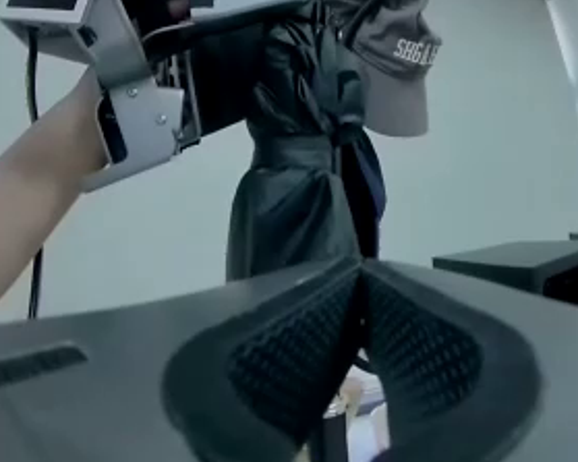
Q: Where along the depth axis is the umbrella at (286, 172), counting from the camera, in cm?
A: about 17.7 cm
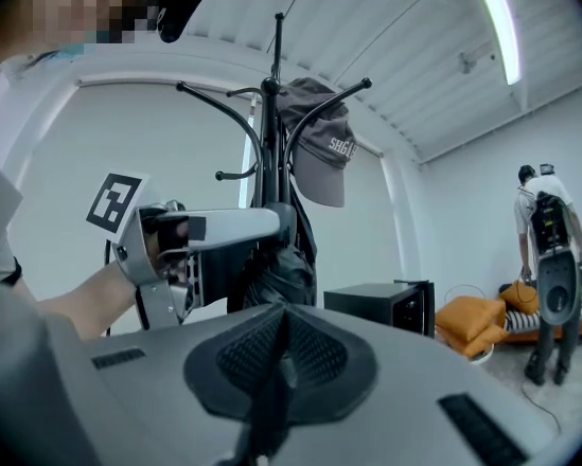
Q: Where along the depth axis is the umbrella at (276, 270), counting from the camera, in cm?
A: about 13.9 cm
